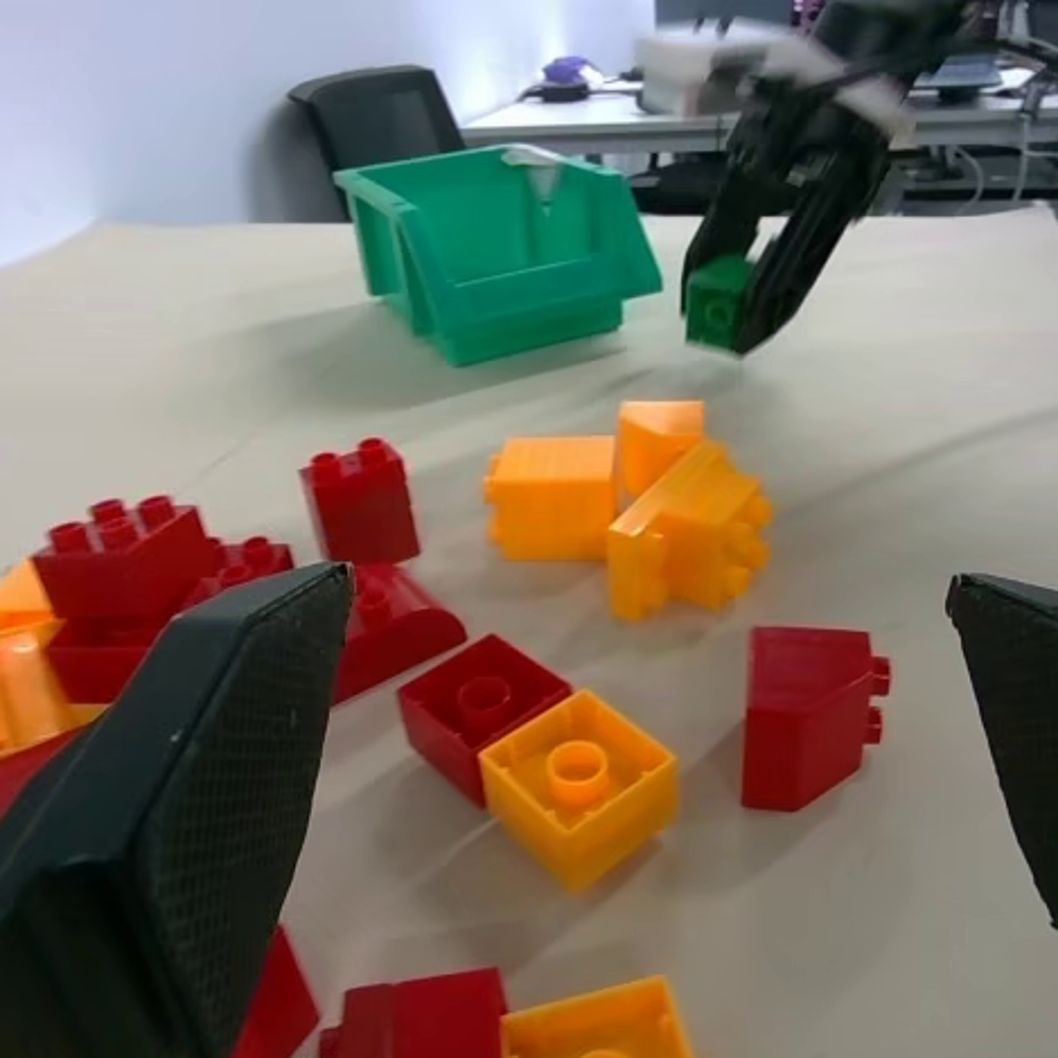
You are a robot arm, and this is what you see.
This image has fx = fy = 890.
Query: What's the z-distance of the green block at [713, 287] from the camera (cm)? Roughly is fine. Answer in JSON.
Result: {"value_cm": 39}
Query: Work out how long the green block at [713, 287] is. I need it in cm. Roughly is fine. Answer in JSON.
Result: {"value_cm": 4}
